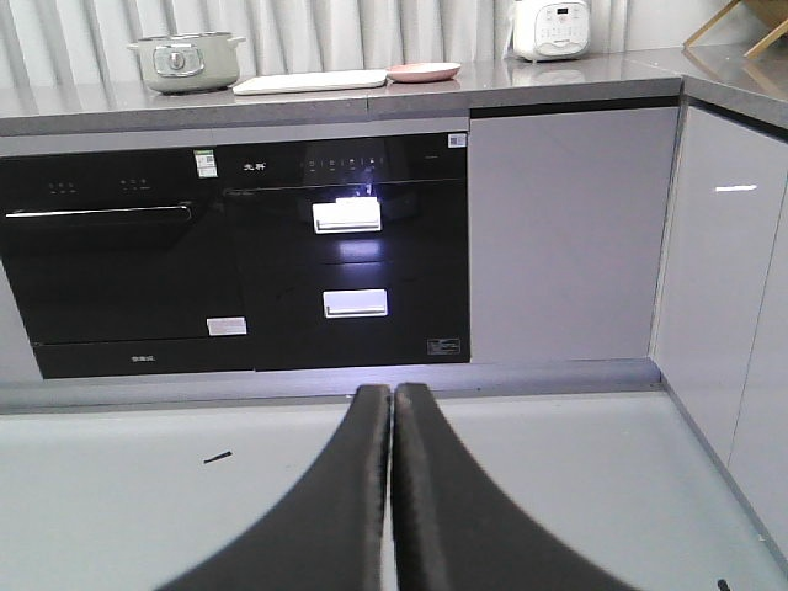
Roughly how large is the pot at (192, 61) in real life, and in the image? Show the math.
Physical size ≈ 23.6 cm
Edges: (141, 66), (237, 58)
Size in the image = √((237 - 141)² + (66 - 58)²) = 96 px
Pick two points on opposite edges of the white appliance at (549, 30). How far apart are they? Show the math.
Physical size ≈ 20.5 cm
Edges: (514, 30), (589, 30)
Size in the image = 589 - 514 = 75 px
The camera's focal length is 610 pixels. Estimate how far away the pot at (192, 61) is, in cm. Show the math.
Depth = focal length · physical size / size in the image = 610 · 23.6 / 96 = 150.0 cm
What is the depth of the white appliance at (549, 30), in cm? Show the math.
Depth = focal length · physical size / size in the image = 610 · 20.5 / 75 = 166.7 cm
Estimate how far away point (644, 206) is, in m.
1.436
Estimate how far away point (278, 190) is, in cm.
145.2
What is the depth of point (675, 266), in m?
1.418
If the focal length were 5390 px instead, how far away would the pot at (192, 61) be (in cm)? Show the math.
Depth = focal length · physical size / size in the image = 5390 · 23.6 / 96 = 1325.0 cm
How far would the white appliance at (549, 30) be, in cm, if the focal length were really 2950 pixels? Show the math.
Depth = focal length · physical size / size in the image = 2950 · 20.5 / 75 = 806.3 cm
